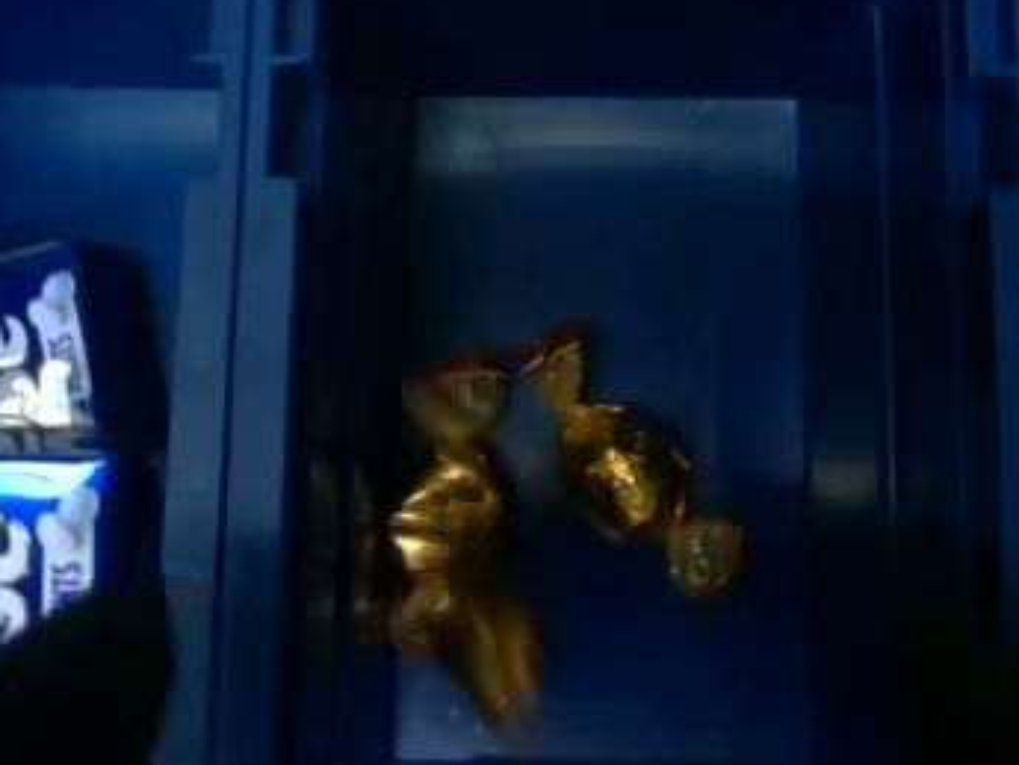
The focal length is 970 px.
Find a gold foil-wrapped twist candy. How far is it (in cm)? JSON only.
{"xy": [462, 627], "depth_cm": 17.9}
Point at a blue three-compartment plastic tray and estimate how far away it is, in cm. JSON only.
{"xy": [456, 90], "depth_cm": 19.8}
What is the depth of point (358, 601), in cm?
15.6
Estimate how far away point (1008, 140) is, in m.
0.122
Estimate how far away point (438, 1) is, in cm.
16.0
